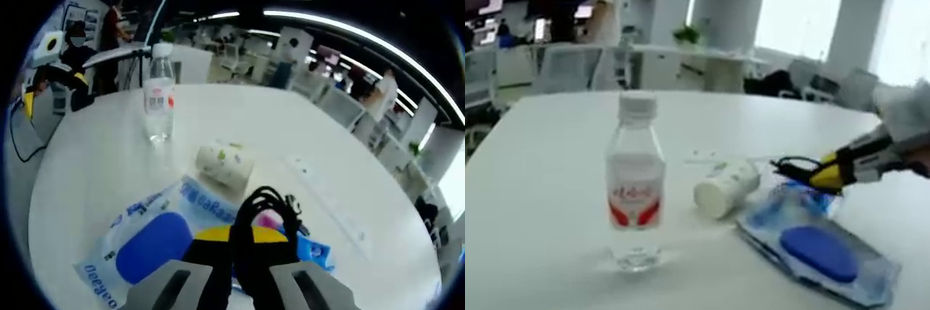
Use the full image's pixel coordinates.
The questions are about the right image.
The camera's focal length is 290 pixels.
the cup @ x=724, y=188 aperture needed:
2.2 in
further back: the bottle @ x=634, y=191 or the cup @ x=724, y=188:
the cup
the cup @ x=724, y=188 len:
4.1 in
